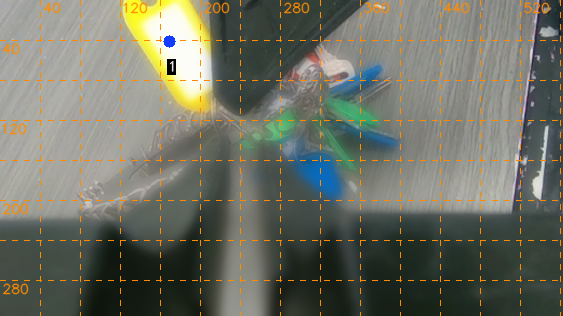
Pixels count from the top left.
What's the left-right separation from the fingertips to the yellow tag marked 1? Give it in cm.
left: 2.4 cm
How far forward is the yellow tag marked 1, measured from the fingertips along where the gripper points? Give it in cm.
2.9 cm
